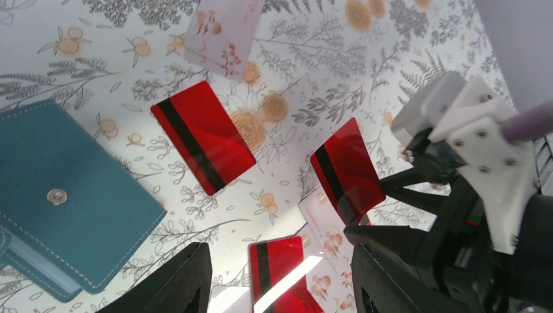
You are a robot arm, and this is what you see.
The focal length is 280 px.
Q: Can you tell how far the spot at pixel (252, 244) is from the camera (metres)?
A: 0.246
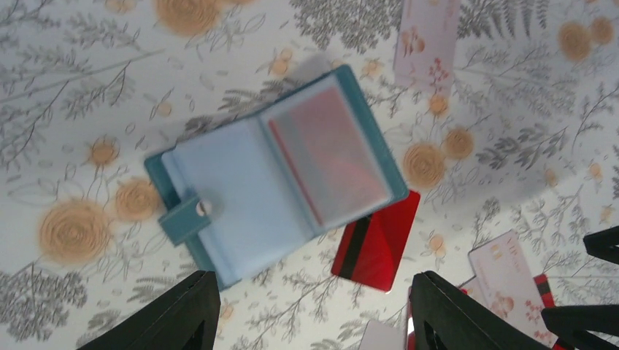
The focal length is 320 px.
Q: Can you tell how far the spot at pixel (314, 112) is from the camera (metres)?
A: 0.215
